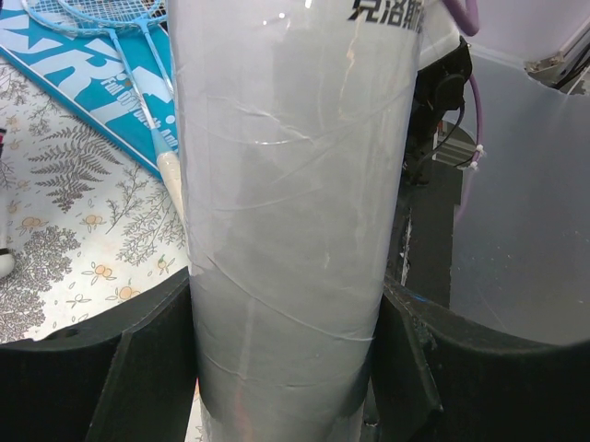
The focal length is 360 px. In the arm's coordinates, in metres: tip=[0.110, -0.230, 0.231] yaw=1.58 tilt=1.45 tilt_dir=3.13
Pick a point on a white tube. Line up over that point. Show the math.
White tube: at (293, 89)
Going straight down, the gripper lands at: (284, 268)
Error right in the image ≈ -0.012 m (measured in the arm's xy plane; from this camera angle, the point appears right of the landing spot)
Error up in the image ≈ -0.005 m (measured in the arm's xy plane; from this camera angle, the point appears above the landing spot)
Image right, in the arm's axes = (cos(yaw), sin(yaw)) = (cos(1.58), sin(1.58)) = (-0.009, 1.000)
Image up, in the arm's axes = (-sin(yaw), cos(yaw)) = (-1.000, -0.009)
Move = error right × image right + error up × image up = -0.012 × (-0.009, 1.000) + (-0.005) × (-1.000, -0.009) = (0.005, -0.012) m
Goal = tip + move = (0.110, -0.230) + (0.005, -0.012) = (0.115, -0.242) m
Distance to move = √(0.005² + (-0.012)²) = 0.013 m
Lined up before the move (within 0.02 m)? 0.013 < 0.02, so yes
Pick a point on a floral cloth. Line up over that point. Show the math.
Floral cloth: at (97, 235)
Going straight down, the gripper lands at: (284, 268)
Error right in the image ≈ -0.166 m
Error up in the image ≈ 0.125 m
Image right, in the arm's axes = (cos(yaw), sin(yaw)) = (cos(1.58), sin(1.58)) = (-0.009, 1.000)
Image up, in the arm's axes = (-sin(yaw), cos(yaw)) = (-1.000, -0.009)
Move = error right × image right + error up × image up = -0.166 × (-0.009, 1.000) + 0.125 × (-1.000, -0.009) = (-0.124, -0.167) m
Goal = tip + move = (0.110, -0.230) + (-0.124, -0.167) = (-0.014, -0.397) m
Distance to move = √((-0.124)² + (-0.167)²) = 0.208 m
Lined up before the move (within 0.02 m)? 0.208 ≥ 0.02, so no
